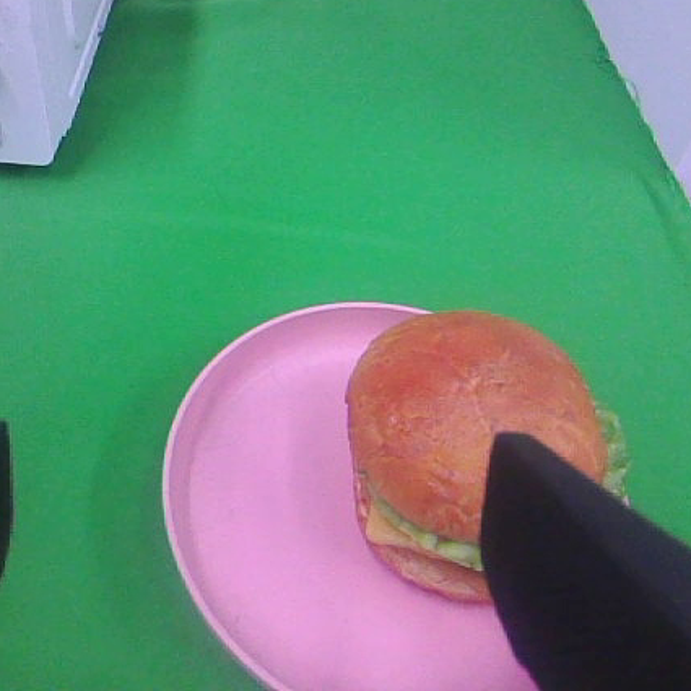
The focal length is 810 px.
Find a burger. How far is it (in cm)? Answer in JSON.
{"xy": [446, 381], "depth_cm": 32.1}
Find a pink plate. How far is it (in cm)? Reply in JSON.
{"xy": [283, 578], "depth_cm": 35.3}
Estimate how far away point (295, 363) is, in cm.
43.0
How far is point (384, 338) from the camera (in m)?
0.360
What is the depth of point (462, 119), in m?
0.618
